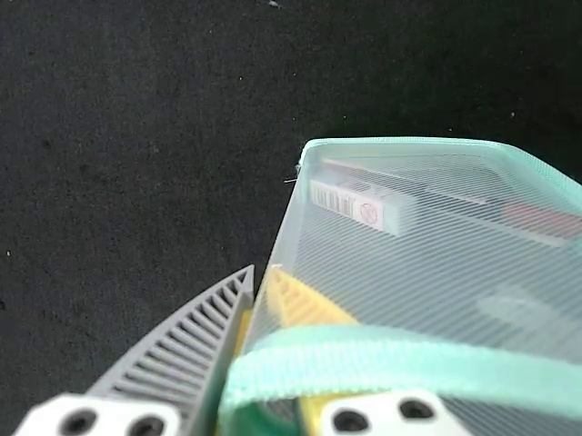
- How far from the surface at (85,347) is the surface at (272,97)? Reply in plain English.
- The segment joining the surface at (272,97) and the surface at (85,347) has a length of 200 millimetres.
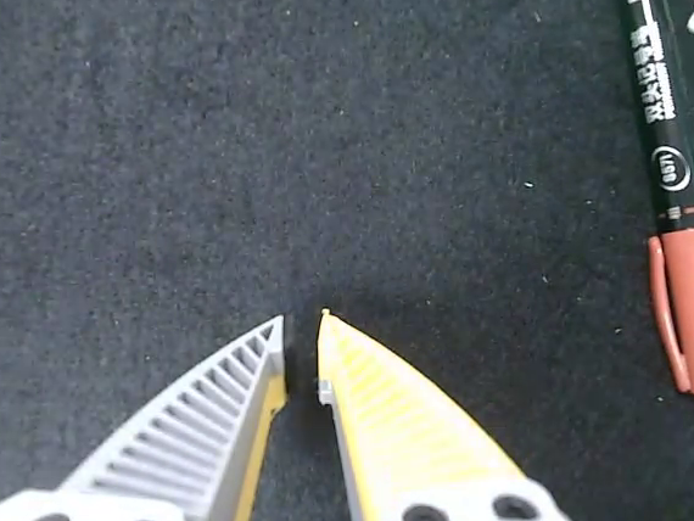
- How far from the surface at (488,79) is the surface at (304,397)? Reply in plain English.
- The segment joining the surface at (304,397) and the surface at (488,79) has a length of 104 millimetres.
